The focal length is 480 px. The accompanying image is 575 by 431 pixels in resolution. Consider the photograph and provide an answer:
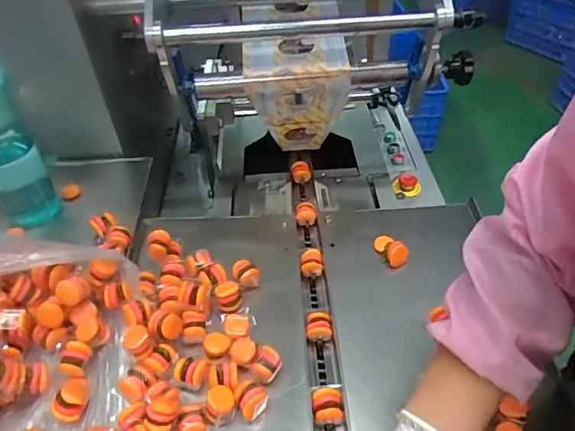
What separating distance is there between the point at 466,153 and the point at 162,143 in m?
1.404

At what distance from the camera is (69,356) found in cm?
50.4

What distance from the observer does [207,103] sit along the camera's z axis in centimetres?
73.7

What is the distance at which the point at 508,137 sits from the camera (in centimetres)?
210.9

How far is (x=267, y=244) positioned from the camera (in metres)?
0.914

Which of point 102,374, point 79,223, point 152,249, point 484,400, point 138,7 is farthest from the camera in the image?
point 79,223

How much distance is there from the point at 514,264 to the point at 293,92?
40.9 cm

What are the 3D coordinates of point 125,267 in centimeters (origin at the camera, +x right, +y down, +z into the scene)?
(-19.2, 6.1, 56.8)

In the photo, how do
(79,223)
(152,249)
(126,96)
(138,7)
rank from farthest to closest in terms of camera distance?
(126,96)
(79,223)
(138,7)
(152,249)

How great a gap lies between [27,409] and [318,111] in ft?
1.733

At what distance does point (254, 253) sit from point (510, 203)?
0.597 metres

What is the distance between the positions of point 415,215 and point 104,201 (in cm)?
51.2

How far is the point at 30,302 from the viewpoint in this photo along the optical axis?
52.7 centimetres

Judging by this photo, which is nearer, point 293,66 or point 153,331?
point 153,331

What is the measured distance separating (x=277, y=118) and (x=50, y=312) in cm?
41.2

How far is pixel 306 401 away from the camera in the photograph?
507mm

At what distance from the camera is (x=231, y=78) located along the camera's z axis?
0.674 m

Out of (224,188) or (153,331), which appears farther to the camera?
(224,188)

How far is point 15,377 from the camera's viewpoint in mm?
471

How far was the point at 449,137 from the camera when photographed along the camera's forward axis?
2.048 m

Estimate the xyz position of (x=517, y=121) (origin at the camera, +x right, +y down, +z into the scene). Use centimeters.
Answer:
(102.6, -42.2, 213.4)

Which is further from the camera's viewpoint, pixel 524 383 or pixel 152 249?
pixel 152 249

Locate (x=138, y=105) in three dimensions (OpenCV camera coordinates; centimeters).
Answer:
(-34.5, -25.3, 110.3)
